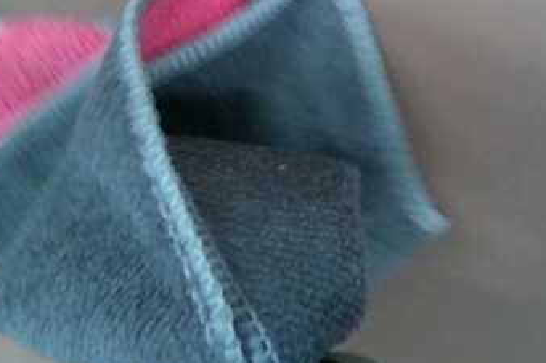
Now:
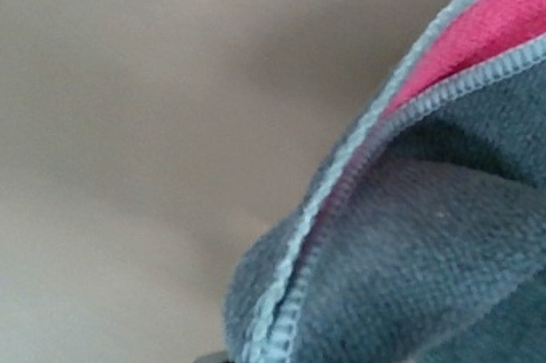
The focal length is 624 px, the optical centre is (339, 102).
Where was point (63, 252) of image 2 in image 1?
out of view
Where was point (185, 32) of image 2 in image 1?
hidden
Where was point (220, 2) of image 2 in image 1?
hidden
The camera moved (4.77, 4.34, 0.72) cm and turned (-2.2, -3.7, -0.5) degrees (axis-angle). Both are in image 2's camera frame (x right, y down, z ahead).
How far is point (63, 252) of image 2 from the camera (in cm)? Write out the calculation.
Match in image 1: out of view, so can't triangulate
Estimated depth ≈ 22.0 cm
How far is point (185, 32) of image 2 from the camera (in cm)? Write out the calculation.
Match in image 1: hidden, so can't triangulate
Estimated depth ≈ 18.5 cm
